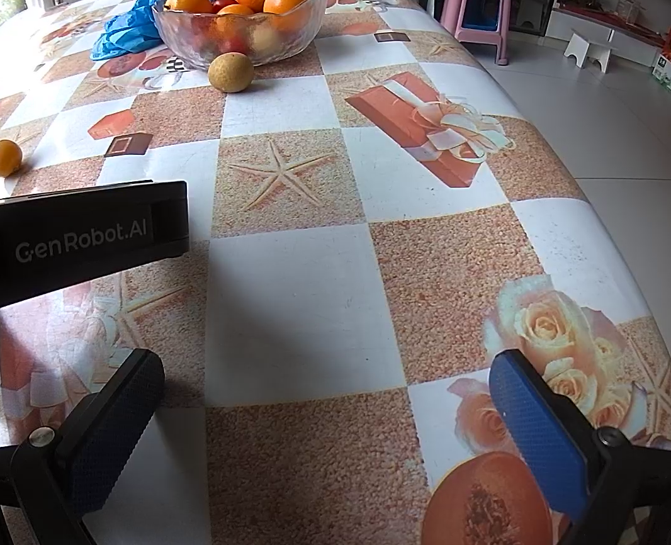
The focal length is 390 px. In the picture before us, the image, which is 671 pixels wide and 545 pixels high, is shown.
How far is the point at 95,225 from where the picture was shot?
0.070 m

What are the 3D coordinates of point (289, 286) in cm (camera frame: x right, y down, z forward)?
(-1.6, 0.5, 13.5)

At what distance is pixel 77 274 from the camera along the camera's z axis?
6.7 centimetres

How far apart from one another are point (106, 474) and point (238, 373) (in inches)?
2.15

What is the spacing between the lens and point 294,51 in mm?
228

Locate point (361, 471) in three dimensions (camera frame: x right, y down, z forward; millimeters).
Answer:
(8, 57, 100)

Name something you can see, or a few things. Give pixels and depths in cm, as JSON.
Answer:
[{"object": "pink stool", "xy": [480, 4], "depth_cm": 128.8}]

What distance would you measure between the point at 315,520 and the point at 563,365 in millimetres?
94

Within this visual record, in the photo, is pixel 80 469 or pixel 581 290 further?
pixel 581 290

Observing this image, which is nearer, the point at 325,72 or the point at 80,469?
the point at 80,469

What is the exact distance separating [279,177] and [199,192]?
3.6cm

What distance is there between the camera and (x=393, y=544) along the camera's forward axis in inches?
3.41

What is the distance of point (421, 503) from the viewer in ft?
0.309

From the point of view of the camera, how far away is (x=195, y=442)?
0.102m

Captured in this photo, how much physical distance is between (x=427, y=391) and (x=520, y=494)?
0.046 metres

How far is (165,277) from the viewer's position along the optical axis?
0.135 meters

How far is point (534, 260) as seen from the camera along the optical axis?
0.139 meters

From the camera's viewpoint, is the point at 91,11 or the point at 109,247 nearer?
the point at 109,247
